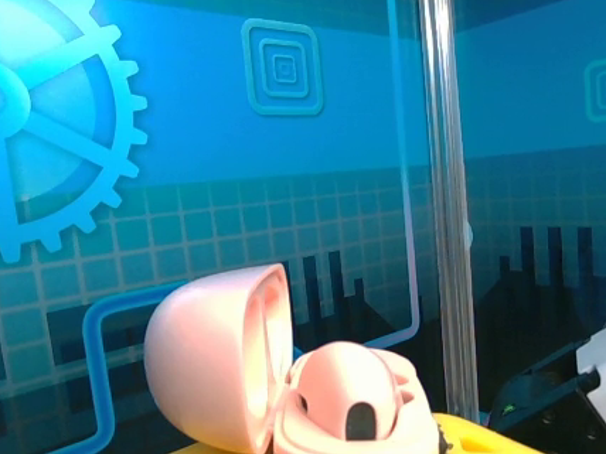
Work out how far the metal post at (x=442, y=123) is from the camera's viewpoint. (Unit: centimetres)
84.1
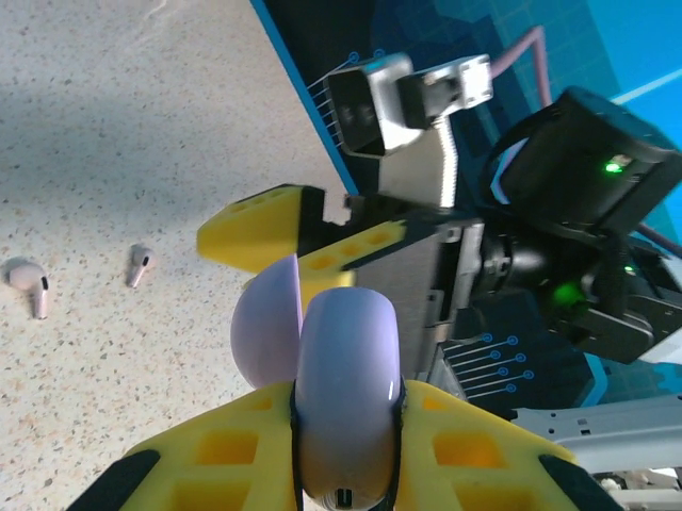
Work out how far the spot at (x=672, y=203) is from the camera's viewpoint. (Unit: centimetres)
53.7
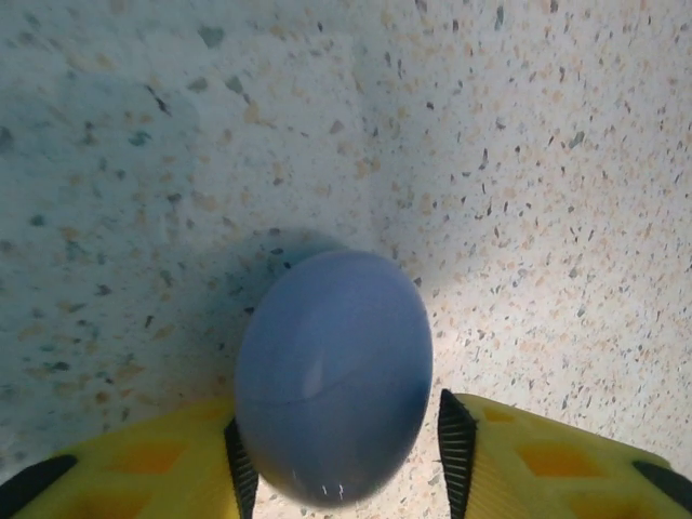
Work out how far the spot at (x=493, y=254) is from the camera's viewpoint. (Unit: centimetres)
12.2
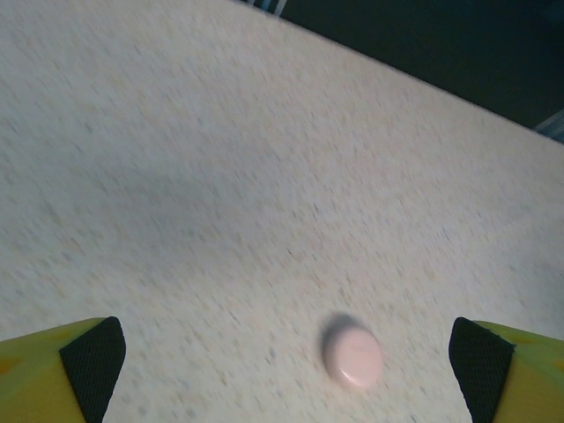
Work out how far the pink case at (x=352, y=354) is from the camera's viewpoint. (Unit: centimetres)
26.8
